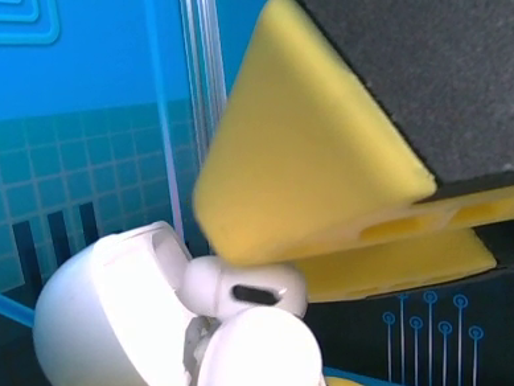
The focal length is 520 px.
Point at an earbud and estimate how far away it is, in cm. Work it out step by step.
Location: (260, 366)
Opposite edges: (200, 371), (320, 375)
Size in the image = √((320 - 200)² + (375 - 371)²) = 120 px
Real size ≈ 1.7 cm
Depth = focal length · real size / size in the image = 520 · 1.7 / 120 = 7.4 cm
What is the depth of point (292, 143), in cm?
6.8
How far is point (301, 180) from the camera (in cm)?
6.8
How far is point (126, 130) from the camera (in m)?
0.656
